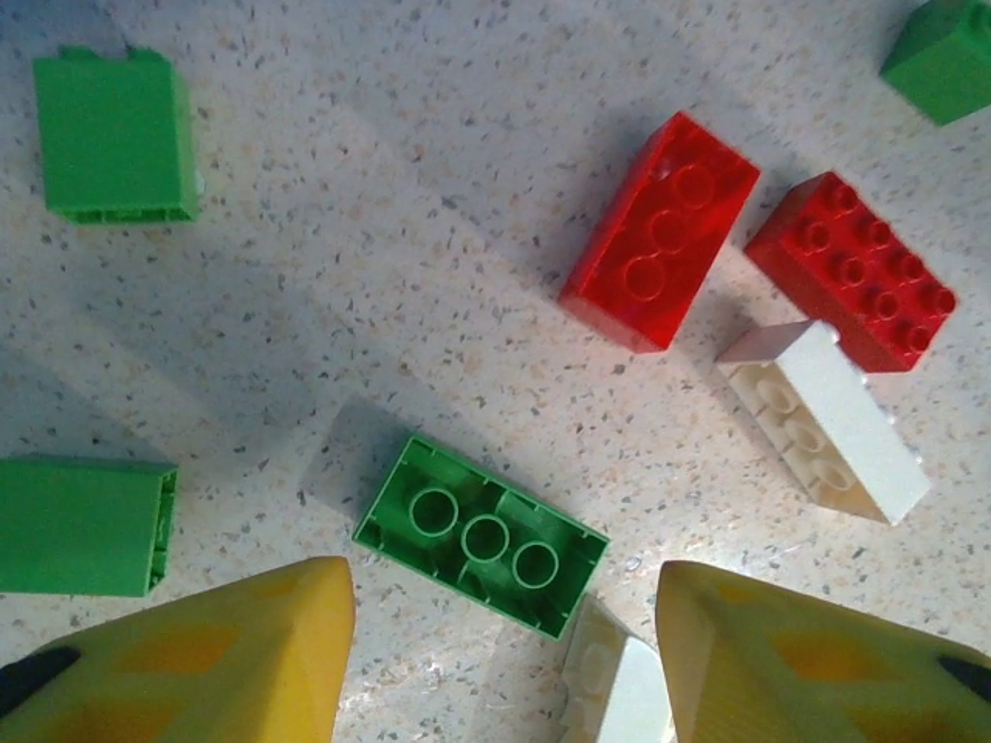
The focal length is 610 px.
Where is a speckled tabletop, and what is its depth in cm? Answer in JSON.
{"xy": [387, 232], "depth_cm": 17.9}
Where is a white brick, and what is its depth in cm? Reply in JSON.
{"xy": [618, 681], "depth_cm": 15.8}
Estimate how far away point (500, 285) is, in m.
0.19
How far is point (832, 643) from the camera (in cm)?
6.8
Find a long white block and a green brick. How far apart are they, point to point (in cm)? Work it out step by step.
Long white block: pixel (830, 420), depth ≈ 17.3 cm
Green brick: pixel (480, 534), depth ≈ 16.9 cm
Difference across the image ≈ 10.6 cm
Depth difference = 17.3 - 16.9 = 0.4 cm
Straight-line distance = sqrt(difference across the image^2 + depth difference^2) = sqrt(10.6^2 + 0.4^2) = 10.6 cm
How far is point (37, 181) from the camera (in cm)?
16.0
